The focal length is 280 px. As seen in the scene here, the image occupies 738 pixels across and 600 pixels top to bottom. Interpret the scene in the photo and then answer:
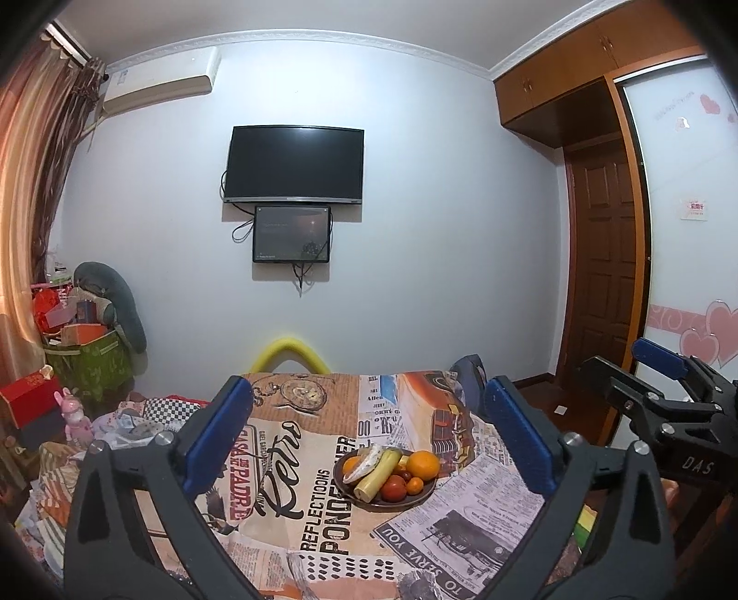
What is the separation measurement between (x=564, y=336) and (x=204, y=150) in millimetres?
2848

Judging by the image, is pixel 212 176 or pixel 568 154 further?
pixel 568 154

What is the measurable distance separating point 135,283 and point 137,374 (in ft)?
1.824

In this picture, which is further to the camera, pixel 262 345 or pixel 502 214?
pixel 502 214

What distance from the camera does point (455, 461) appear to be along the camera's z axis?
502 millimetres

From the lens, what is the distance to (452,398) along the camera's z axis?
76.2cm

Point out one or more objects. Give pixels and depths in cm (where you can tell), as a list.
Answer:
- green bag (88, 360)
- red tomato (393, 488): 39.3 cm
- printed newspaper-style cloth (295, 466): 47.7 cm
- small orange fruit (415, 485): 41.1 cm

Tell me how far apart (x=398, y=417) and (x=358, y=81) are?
5.871ft

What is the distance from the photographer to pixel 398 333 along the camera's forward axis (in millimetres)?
1645

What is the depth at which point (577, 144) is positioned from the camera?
1573 millimetres

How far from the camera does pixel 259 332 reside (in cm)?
144.0

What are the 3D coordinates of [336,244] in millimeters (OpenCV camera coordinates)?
(-179, -283, 1489)

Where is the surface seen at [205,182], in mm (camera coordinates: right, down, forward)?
(-889, -621, 1257)

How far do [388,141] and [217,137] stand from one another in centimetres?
99.2

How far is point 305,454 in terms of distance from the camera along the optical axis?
52.4 centimetres

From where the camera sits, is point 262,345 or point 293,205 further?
point 262,345

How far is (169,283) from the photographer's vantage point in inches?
49.97

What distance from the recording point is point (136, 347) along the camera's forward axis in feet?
3.843
